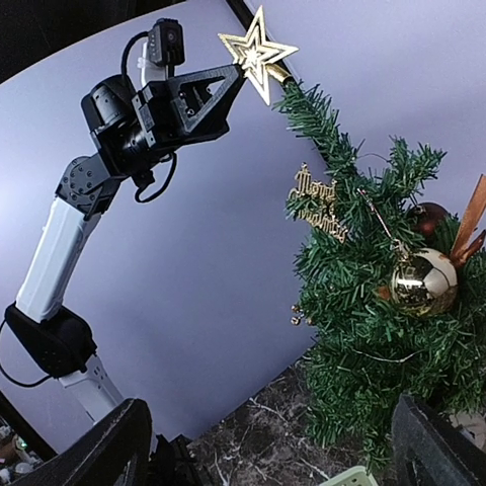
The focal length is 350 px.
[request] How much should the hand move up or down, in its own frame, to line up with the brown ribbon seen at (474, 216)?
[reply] 1.0 cm up.
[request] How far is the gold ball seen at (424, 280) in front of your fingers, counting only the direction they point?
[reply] Roughly 11.1 cm.
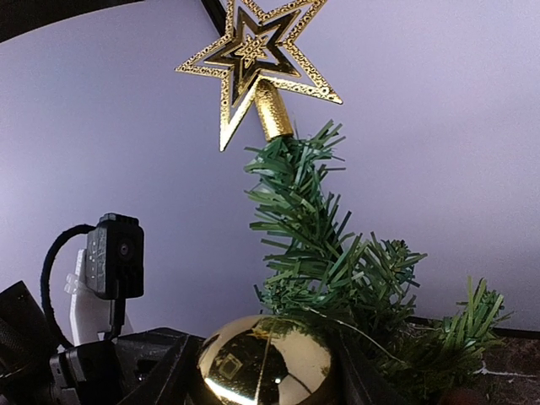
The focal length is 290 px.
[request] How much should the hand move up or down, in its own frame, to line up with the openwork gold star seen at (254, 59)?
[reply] 9.4 cm up.
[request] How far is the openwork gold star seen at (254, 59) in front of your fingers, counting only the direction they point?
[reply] Roughly 7.5 cm.
